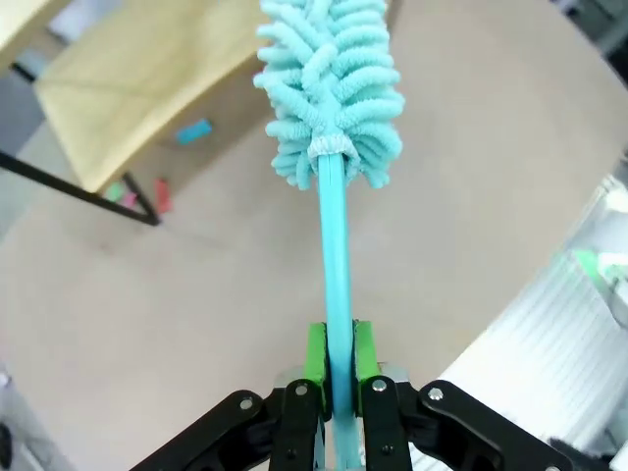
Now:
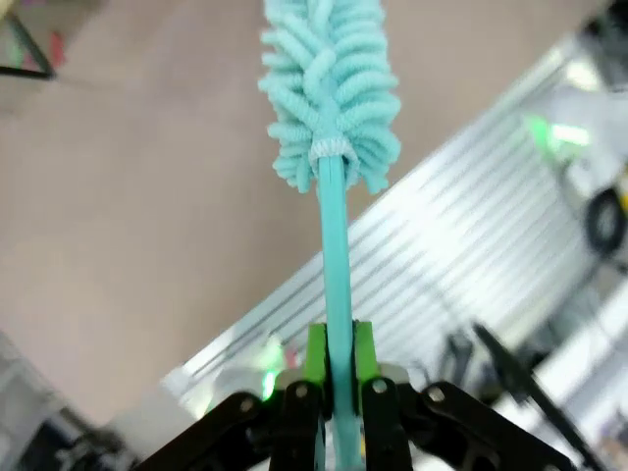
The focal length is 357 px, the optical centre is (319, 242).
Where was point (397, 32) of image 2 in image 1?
[479, 198]
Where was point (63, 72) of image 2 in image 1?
[170, 221]
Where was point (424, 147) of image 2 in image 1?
[507, 298]
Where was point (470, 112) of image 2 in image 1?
[541, 260]
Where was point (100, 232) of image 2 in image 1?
[205, 382]
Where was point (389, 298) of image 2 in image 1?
hidden
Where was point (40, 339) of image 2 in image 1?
out of view
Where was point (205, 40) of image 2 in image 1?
[317, 208]
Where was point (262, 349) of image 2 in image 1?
out of view
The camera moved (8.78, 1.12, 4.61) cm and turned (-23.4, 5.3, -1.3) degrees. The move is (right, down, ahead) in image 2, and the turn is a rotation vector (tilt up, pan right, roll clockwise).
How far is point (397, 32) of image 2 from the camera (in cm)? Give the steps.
In image 1: (479, 198)
Lens distortion: too large to triangulate
Depth by eye ≈ 35.7 cm
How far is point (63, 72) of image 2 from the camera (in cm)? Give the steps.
In image 1: (170, 221)
Lens distortion: too large to triangulate
Depth by eye ≈ 32.4 cm
